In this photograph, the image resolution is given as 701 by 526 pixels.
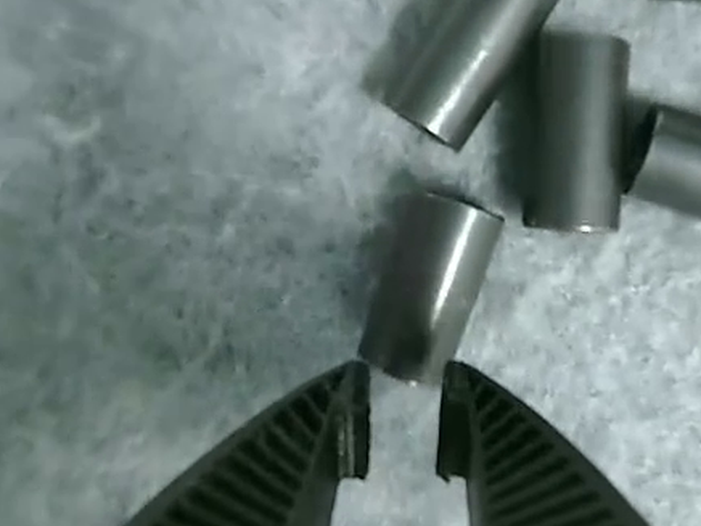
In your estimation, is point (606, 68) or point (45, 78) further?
point (45, 78)

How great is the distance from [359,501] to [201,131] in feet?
0.266

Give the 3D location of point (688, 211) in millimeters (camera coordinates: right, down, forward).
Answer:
(61, -9, 126)

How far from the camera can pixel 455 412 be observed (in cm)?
11.5

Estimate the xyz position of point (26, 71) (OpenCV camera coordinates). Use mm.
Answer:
(-67, -40, 158)

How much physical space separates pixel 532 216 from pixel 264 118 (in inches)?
2.26

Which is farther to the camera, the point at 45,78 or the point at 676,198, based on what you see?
the point at 45,78

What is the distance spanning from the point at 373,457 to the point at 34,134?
97 mm

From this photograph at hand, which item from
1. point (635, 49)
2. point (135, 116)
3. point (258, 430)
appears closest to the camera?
point (258, 430)

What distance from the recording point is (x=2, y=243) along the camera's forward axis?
160 millimetres

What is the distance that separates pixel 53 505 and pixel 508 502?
10.8 cm

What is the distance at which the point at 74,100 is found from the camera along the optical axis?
0.156m

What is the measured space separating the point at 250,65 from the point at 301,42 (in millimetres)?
11

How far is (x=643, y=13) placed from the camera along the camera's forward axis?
0.436ft

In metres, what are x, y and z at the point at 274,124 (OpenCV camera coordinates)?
(-0.015, -0.028, 0.148)

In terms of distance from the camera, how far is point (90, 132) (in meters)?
0.155

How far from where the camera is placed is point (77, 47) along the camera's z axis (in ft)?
0.510

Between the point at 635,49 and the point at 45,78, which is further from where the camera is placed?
the point at 45,78

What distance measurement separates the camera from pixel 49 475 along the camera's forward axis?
6.30 inches

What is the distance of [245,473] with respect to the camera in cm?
10.0

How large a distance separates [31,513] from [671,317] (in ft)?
0.450

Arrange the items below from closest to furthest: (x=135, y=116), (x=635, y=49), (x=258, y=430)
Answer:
(x=258, y=430)
(x=635, y=49)
(x=135, y=116)

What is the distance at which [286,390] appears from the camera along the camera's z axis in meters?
0.149
